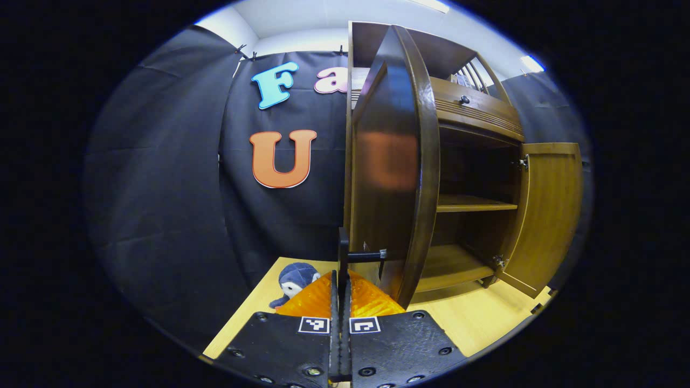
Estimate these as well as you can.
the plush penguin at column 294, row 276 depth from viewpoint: 318 mm
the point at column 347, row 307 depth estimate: 75 mm
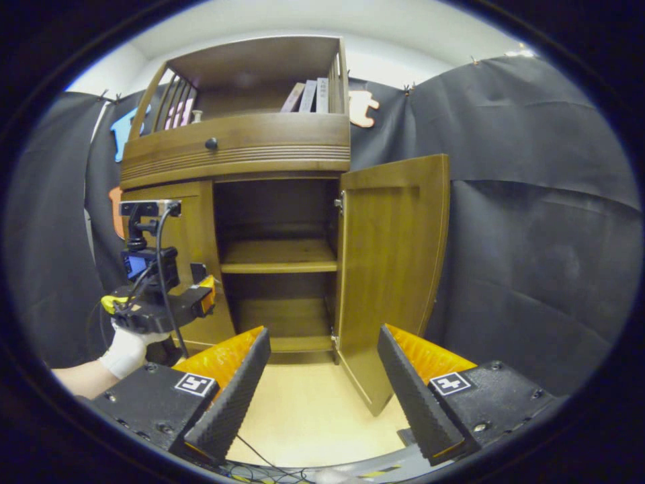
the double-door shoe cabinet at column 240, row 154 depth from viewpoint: 379 mm
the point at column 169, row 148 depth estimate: 340 mm
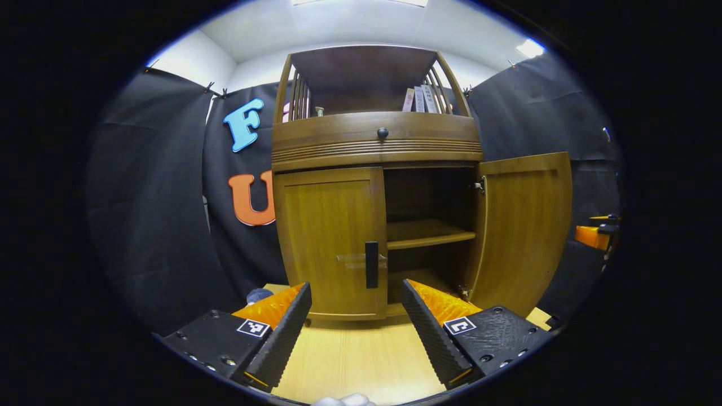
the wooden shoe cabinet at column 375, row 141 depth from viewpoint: 386 mm
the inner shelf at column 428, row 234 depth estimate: 473 mm
